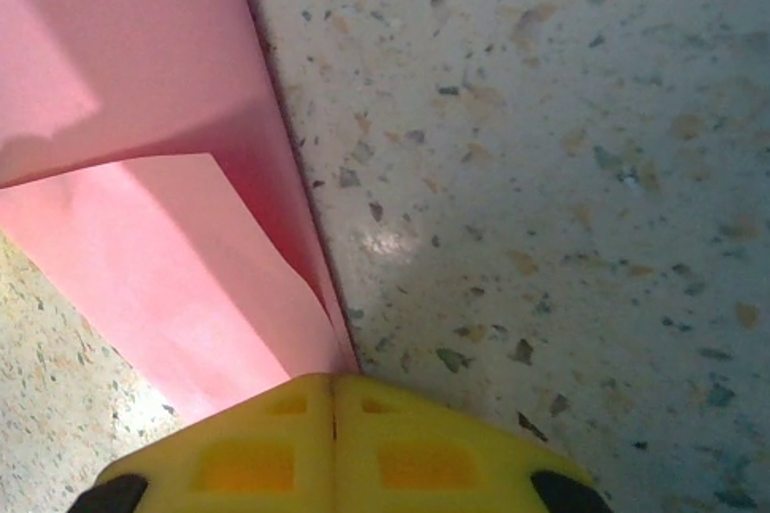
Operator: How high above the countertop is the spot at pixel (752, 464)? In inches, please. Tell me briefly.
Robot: Relative to the countertop, the height of the spot at pixel (752, 464) is 0.0 in.
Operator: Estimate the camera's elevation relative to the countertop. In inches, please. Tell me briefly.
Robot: The camera is 2.5 in above the countertop.
